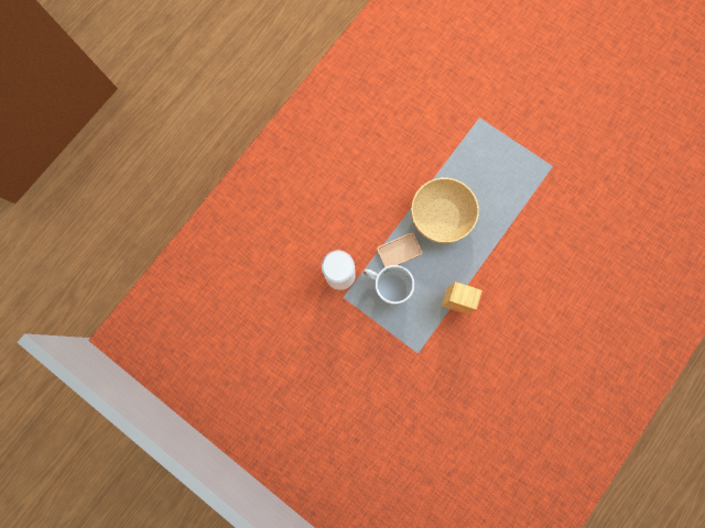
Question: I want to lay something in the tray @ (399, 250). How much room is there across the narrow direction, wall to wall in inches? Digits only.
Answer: 1.9

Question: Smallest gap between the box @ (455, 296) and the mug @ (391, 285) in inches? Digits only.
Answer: 2.8

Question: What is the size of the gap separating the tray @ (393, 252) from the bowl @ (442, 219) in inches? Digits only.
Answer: 0.6

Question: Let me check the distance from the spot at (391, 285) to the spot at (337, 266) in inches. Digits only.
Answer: 6.5

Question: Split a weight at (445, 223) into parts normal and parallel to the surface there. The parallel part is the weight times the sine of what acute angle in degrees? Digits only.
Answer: 0

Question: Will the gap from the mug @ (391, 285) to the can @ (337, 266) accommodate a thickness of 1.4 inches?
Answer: No.

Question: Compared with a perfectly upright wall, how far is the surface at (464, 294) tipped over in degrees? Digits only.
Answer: 90

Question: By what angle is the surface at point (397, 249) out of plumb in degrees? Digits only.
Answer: 89

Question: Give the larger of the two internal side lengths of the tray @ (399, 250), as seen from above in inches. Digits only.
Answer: 3.3

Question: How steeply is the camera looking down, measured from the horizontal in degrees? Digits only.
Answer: 80

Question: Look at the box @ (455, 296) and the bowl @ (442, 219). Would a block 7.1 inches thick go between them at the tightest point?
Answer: No.

